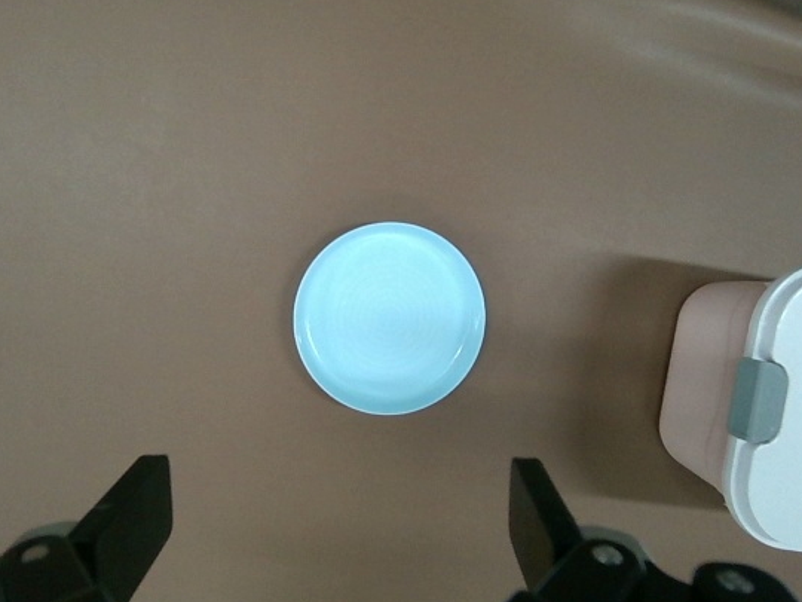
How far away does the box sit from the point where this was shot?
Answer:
About 0.457 m.
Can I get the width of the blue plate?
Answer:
About 0.186 m.
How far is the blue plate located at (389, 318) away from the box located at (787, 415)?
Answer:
About 0.342 m.
